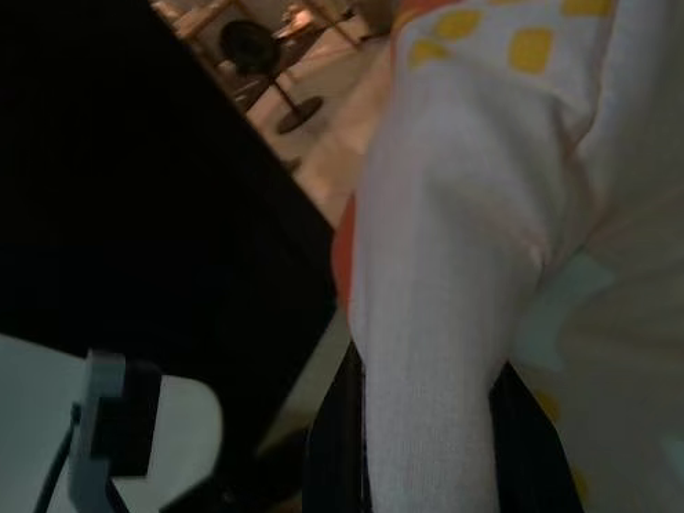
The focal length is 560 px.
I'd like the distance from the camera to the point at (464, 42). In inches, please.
3.9
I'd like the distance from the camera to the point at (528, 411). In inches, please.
2.8
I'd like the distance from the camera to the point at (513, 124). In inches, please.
3.5
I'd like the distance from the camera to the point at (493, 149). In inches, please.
3.3
